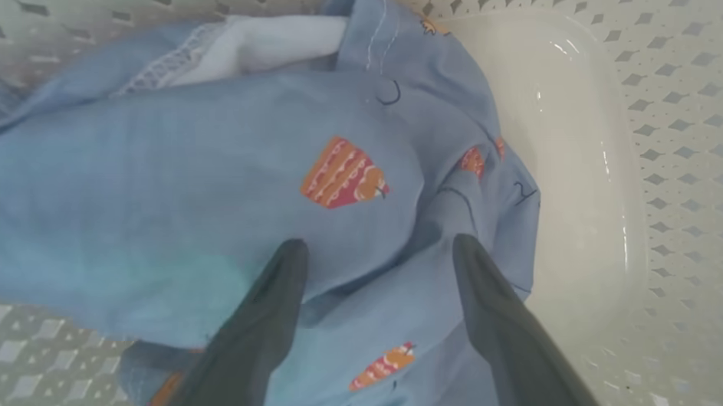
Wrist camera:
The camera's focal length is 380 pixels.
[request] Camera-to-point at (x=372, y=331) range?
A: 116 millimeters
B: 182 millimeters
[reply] A: 116 millimeters
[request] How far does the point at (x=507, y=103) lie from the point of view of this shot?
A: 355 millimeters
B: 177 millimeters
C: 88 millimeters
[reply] B: 177 millimeters
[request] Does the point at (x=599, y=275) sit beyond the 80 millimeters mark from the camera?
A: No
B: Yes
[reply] B: Yes
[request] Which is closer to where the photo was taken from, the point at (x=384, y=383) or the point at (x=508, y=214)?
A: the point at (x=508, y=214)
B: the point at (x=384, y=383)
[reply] B: the point at (x=384, y=383)
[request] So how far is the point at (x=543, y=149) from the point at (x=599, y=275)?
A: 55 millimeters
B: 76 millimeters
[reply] B: 76 millimeters
